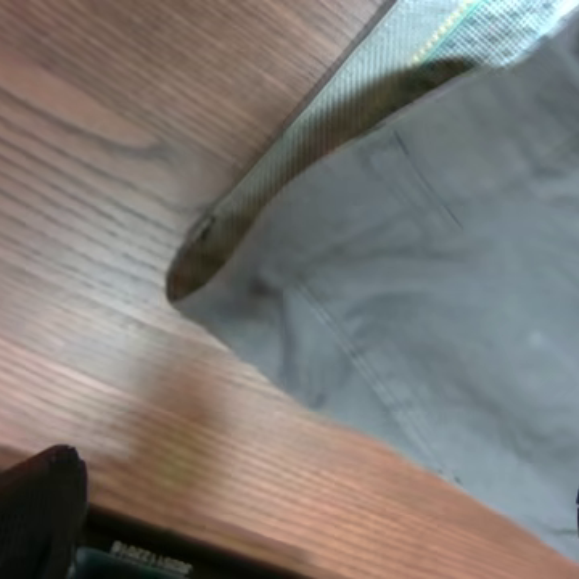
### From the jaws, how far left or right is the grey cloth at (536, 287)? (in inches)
4 right

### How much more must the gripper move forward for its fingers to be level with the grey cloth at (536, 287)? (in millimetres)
151

